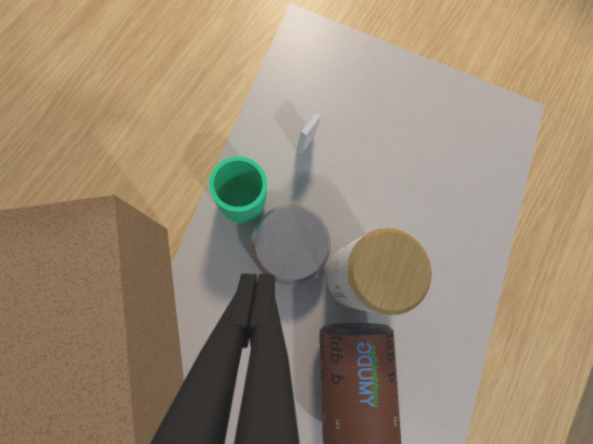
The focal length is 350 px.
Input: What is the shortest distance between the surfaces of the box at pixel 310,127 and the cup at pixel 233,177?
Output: 61 millimetres
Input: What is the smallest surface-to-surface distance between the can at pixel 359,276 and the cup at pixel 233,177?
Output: 94 millimetres
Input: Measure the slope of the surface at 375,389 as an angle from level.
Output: 10°
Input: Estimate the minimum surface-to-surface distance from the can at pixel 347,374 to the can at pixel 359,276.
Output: 14 millimetres
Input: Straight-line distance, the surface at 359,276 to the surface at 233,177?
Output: 182 millimetres
